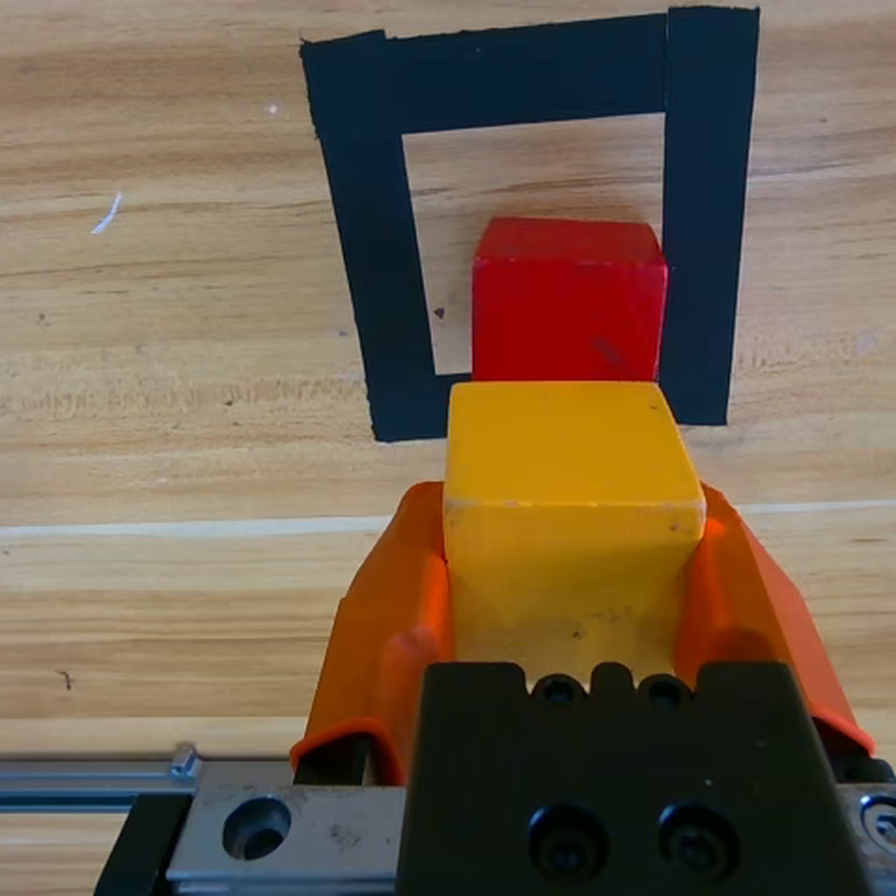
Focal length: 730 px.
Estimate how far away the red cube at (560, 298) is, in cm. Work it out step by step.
Actual size ≈ 4.0 cm
Endpoints: (473, 298), (667, 298)
Size in the image = 667 - 473 = 194 px
Depth = focal length * actual size / size in the image = 730 * 4.0 / 194 = 15.1 cm
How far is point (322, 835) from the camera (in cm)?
7.5
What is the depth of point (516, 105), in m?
0.170
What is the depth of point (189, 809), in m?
0.080
